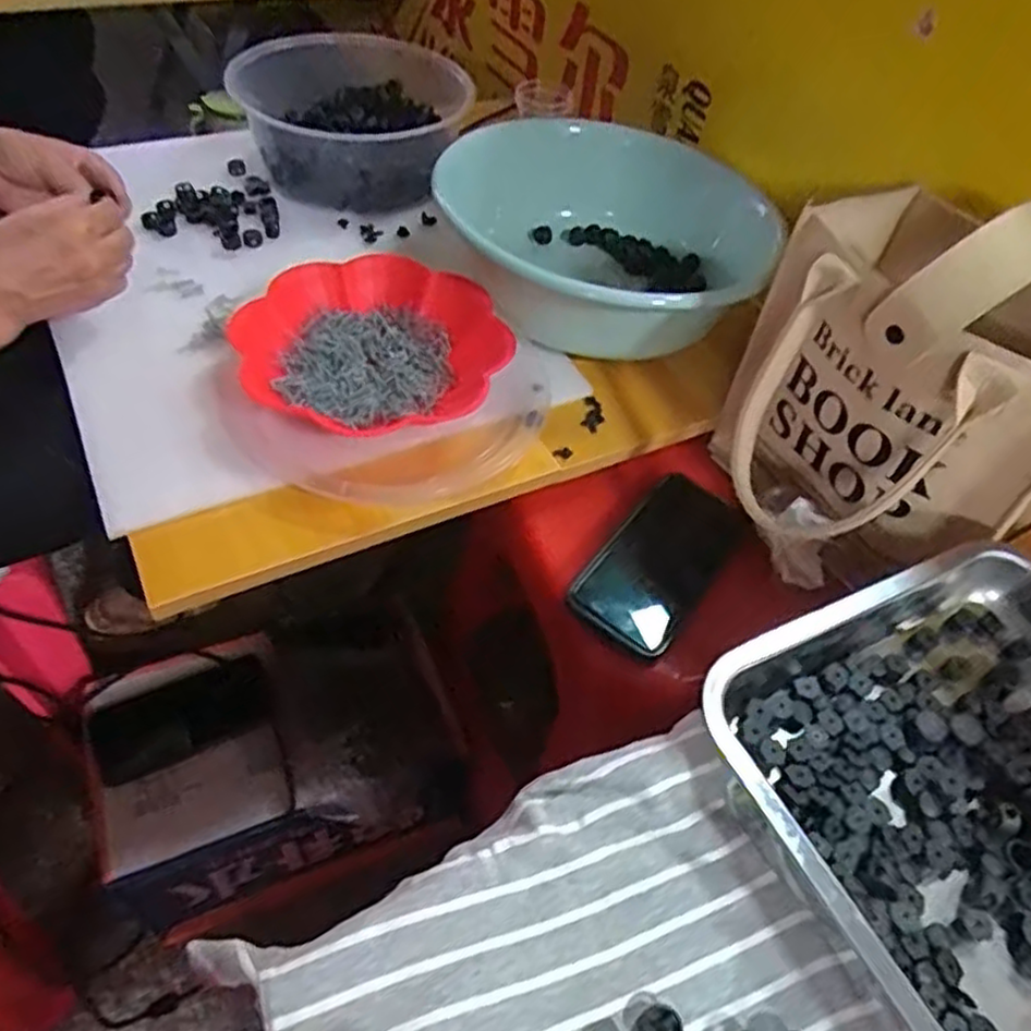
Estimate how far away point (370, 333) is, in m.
0.59
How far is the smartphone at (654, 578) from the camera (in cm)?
58.8
